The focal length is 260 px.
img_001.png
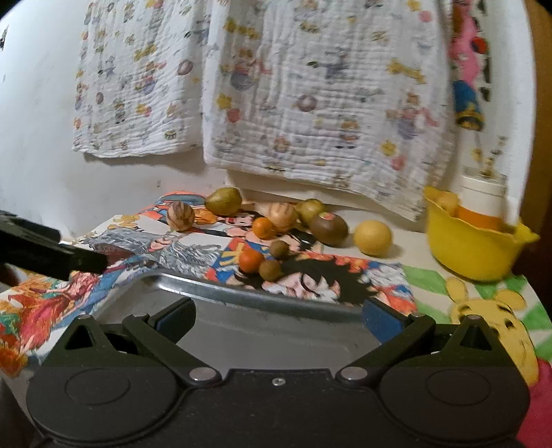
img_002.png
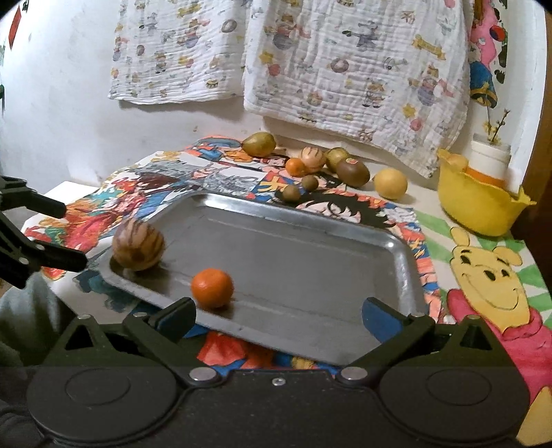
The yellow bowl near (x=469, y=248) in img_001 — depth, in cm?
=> Approx. 29.1cm.
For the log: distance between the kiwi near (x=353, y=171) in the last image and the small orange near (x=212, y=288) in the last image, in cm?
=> Approx. 34.1cm.
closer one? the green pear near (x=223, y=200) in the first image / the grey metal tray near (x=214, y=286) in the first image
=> The grey metal tray.
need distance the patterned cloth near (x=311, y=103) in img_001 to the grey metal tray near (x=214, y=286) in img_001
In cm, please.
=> Approx. 34.5cm.
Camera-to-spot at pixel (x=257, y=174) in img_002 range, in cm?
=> Approx. 45.4cm.
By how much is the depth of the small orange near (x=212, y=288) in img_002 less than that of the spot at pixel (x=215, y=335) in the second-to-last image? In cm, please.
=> 4.3cm.
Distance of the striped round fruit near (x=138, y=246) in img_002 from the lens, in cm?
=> Approx. 20.3cm.
